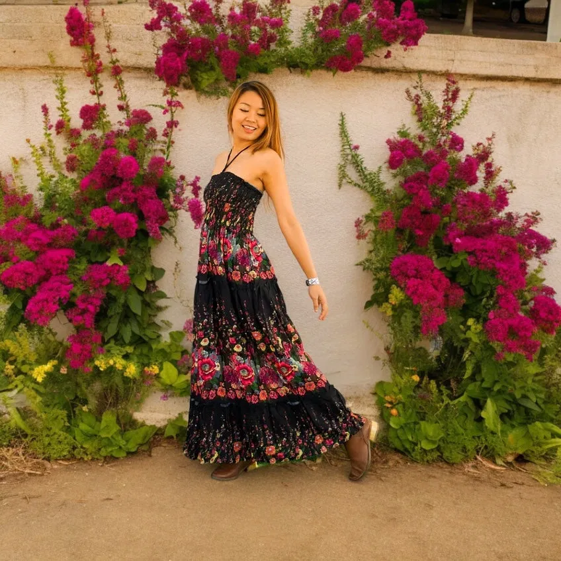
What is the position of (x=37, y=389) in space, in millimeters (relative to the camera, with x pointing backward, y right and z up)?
(-3545, -1396, -623)

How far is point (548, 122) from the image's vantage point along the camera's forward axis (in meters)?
3.80

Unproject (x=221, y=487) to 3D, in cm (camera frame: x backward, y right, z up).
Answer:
(-312, -30, -105)

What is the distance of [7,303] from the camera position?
3.44 metres

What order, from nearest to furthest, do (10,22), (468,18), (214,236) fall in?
(214,236)
(10,22)
(468,18)

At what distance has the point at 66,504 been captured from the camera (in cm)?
298

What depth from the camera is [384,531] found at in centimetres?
277

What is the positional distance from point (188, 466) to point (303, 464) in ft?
2.07

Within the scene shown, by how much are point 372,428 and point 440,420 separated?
0.45m

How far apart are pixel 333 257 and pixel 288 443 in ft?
4.10

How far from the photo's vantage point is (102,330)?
3.51 m

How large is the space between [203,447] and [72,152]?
5.93 feet

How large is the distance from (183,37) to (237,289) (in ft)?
5.10

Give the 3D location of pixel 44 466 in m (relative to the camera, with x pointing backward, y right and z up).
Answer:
(-3.39, -1.29, -1.02)

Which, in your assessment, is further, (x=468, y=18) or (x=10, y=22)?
(x=468, y=18)

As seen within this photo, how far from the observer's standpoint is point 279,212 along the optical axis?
9.53 feet

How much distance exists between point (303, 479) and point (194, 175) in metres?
1.87

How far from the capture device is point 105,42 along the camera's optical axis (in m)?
3.64

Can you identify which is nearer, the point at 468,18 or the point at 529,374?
the point at 529,374

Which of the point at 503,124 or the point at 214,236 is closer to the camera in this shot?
the point at 214,236

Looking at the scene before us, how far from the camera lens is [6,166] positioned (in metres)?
3.71

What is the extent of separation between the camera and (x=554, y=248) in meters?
3.89

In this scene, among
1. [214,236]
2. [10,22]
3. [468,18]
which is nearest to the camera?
[214,236]
